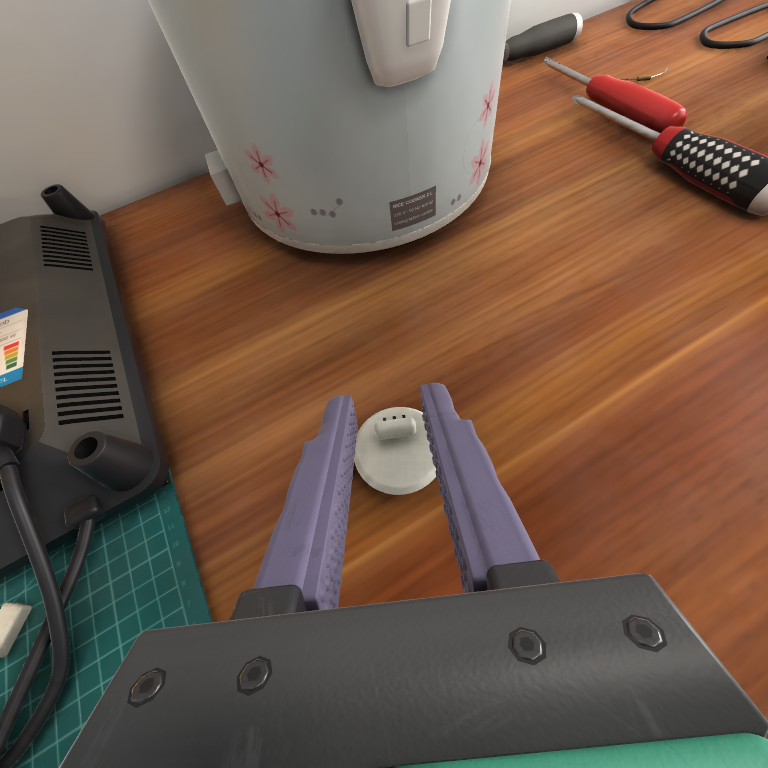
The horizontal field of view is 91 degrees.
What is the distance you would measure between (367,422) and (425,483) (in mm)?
42

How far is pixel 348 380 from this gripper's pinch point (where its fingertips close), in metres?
0.07

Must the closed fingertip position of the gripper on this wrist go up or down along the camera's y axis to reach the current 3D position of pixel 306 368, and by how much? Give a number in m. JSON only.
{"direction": "up", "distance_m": 0.020}

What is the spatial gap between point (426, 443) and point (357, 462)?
3.5cm

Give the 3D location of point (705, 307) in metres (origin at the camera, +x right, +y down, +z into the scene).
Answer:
(0.200, -0.048, 0.231)

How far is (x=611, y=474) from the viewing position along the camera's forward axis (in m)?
0.19

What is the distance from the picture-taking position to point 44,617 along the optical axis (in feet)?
0.59

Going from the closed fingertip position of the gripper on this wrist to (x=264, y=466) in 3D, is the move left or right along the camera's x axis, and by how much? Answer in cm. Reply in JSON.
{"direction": "left", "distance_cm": 6.9}

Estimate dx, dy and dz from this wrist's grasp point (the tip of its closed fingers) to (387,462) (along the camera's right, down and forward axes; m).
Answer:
(0.000, 0.028, 0.010)

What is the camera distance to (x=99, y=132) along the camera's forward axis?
328 millimetres

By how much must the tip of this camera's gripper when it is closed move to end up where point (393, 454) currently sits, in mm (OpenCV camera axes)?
(3, 24, 12)

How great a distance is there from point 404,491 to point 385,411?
0.04m

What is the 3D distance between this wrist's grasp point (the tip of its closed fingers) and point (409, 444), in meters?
0.03

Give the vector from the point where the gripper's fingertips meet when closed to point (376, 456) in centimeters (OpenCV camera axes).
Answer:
(-0.5, 2.5, 1.3)

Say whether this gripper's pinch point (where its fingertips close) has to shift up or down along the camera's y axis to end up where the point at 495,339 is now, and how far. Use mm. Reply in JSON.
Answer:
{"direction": "up", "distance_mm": 38}

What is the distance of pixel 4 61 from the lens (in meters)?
0.28

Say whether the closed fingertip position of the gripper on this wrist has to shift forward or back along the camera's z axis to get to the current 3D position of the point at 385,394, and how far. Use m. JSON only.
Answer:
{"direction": "forward", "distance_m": 0.057}

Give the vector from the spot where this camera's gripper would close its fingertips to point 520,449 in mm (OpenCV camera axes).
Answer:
(71, 25, 31)

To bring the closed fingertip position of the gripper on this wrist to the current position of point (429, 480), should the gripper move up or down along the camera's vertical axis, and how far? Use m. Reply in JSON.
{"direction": "down", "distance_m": 0.035}

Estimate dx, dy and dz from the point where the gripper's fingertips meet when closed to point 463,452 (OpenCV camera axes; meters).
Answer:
(0.022, 0.010, -0.059)
